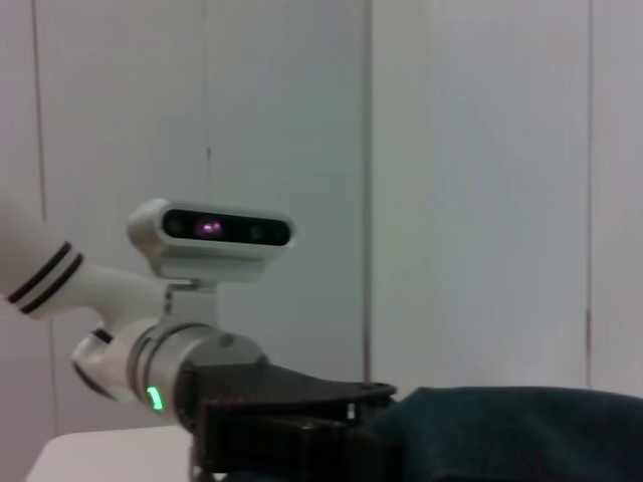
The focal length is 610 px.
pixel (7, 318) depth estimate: 50.1 inches.
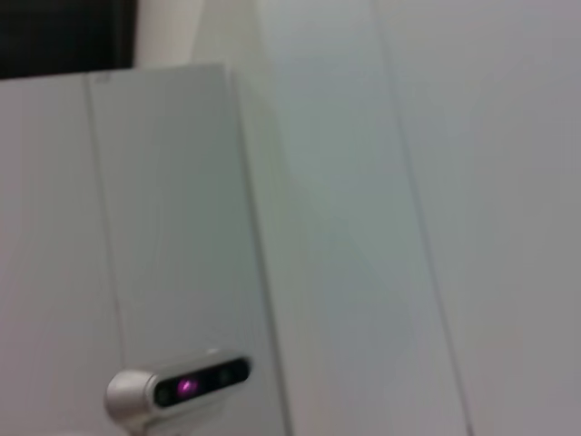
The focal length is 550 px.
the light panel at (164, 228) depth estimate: 52.4 inches.
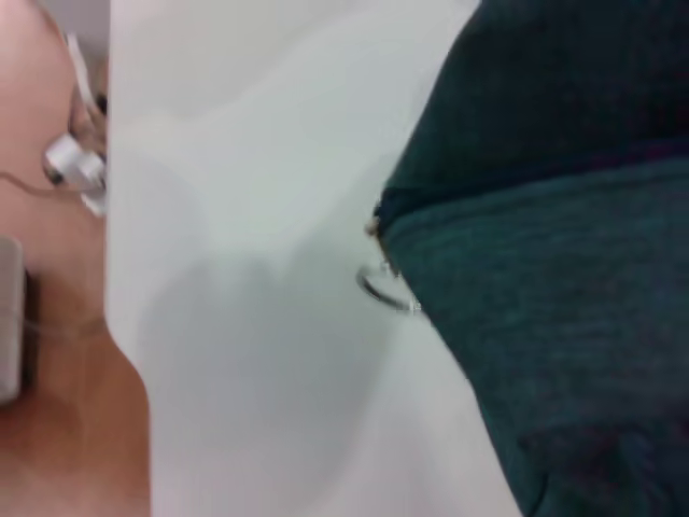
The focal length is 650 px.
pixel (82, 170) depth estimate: 60.3 inches.
